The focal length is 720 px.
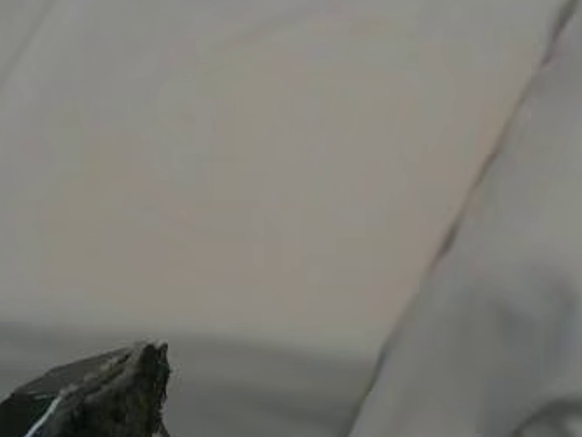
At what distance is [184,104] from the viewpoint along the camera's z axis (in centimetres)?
47.9

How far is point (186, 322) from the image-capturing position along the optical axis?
1.280ft

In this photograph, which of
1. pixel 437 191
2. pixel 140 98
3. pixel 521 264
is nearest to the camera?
pixel 521 264

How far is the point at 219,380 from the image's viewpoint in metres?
0.374

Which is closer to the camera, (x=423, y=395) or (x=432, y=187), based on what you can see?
(x=423, y=395)

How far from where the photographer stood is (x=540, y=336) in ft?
0.825

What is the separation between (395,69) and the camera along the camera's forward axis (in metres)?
0.459

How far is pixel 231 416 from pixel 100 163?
0.623 feet

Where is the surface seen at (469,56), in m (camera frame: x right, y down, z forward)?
(0.111, -0.099, 0.451)

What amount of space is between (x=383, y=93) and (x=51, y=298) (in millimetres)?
235

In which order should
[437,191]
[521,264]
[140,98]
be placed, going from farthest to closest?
1. [140,98]
2. [437,191]
3. [521,264]

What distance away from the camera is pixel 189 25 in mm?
520

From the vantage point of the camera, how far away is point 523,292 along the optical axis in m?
0.256

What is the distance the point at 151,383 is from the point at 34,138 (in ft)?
1.390

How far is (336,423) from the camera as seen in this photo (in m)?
0.367

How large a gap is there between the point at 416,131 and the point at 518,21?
0.348 feet

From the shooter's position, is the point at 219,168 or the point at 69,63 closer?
the point at 219,168

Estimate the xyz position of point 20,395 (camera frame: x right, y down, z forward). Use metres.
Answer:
(-0.031, 0.020, 0.081)

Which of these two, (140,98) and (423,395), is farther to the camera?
(140,98)

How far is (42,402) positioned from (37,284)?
368 millimetres

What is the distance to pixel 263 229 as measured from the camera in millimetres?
412

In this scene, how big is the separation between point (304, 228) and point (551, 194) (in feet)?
0.542

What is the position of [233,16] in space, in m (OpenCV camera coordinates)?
(-0.040, -0.140, 0.515)
